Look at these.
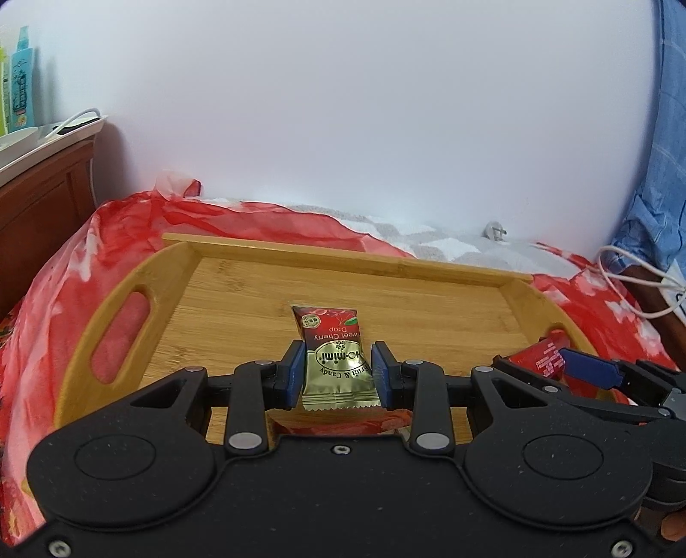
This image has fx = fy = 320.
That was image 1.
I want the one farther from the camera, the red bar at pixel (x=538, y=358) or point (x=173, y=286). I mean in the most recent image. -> Point (x=173, y=286).
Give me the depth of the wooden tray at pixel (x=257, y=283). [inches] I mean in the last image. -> 10.1 inches.
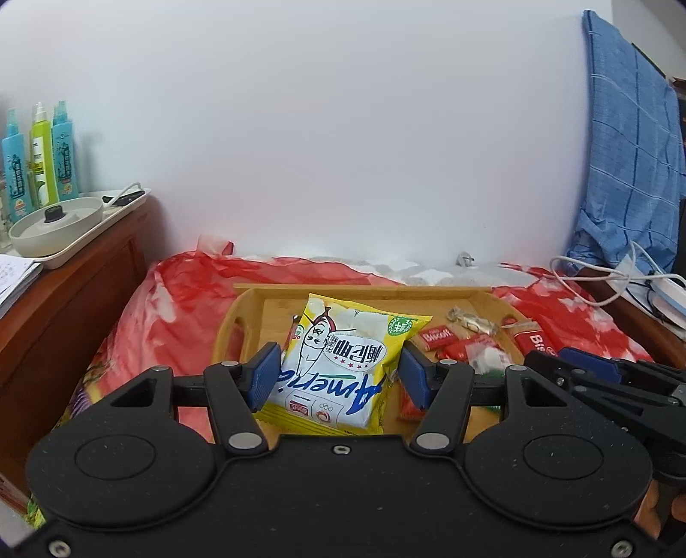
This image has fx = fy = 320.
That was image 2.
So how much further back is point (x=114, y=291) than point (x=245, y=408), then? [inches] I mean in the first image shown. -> 4.1 inches.
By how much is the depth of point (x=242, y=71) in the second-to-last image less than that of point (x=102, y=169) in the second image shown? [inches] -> 5.1 inches.
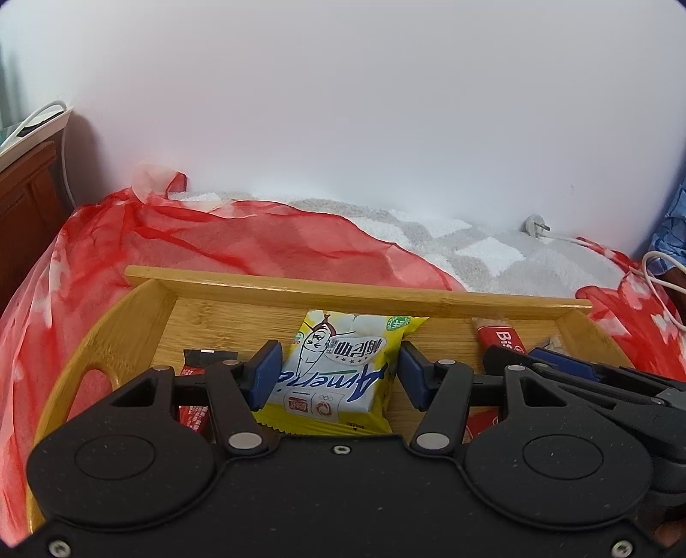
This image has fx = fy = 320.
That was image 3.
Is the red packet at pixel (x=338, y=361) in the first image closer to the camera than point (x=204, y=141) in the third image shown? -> Yes.
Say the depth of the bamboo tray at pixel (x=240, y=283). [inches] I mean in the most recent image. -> 7.8 inches.
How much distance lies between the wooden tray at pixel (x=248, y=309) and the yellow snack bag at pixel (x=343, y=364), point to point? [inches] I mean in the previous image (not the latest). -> 9.9 inches.
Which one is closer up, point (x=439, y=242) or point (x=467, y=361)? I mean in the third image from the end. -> Point (x=467, y=361).
